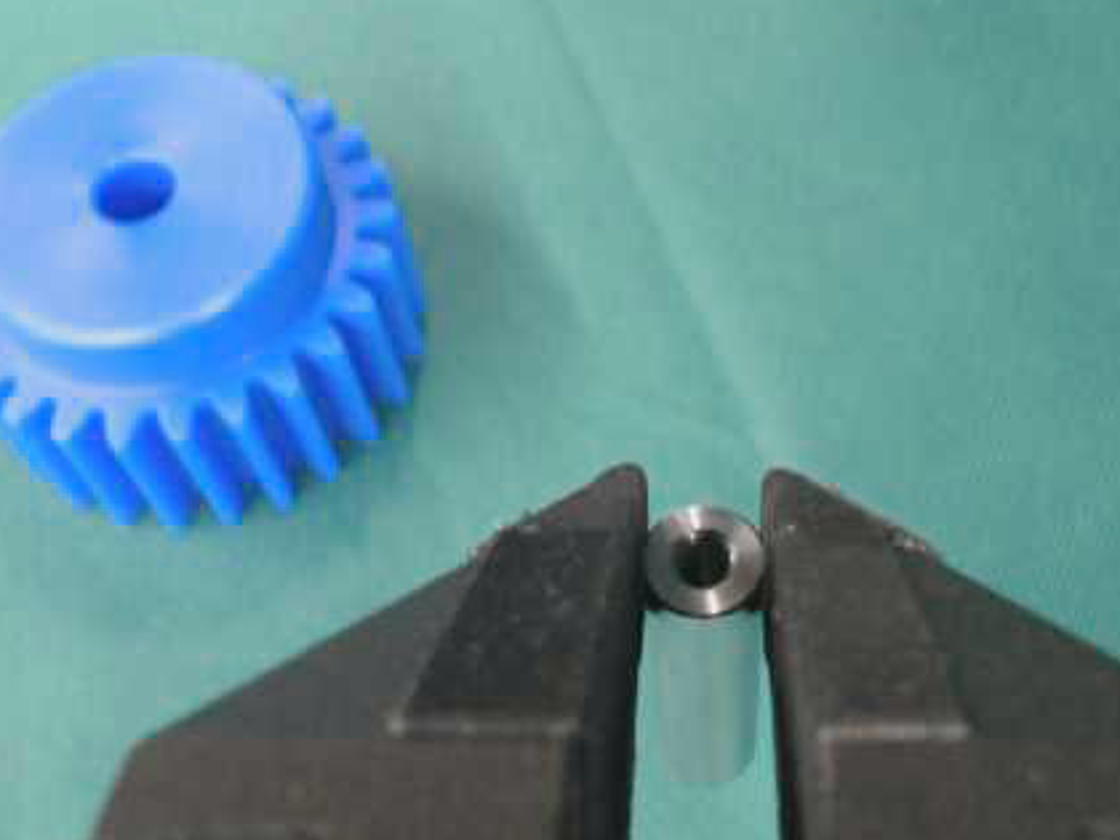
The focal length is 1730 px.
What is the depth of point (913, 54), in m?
0.349
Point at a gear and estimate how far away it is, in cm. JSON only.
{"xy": [182, 305], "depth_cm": 27.2}
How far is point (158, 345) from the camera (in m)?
0.272
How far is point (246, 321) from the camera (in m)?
0.277
